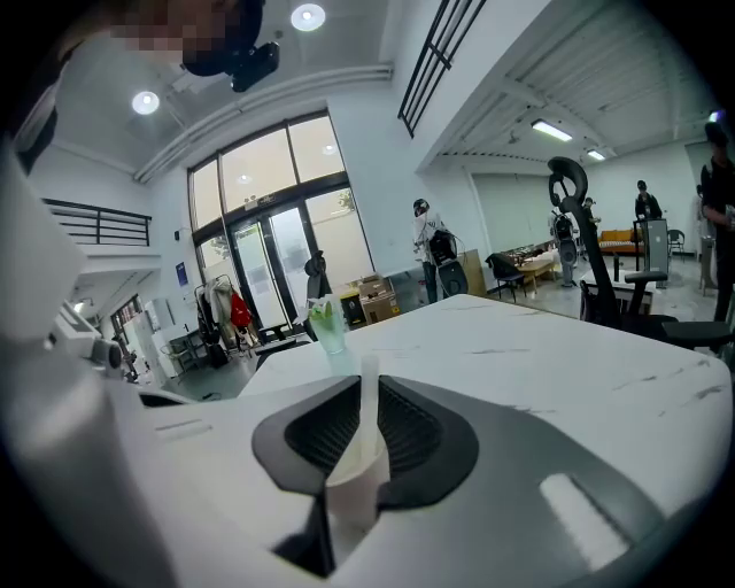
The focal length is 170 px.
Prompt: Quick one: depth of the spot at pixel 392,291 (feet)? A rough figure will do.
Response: About 8 feet.

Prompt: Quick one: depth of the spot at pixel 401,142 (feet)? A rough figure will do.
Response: About 8 feet.

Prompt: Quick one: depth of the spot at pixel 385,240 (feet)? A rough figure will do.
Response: About 9 feet.

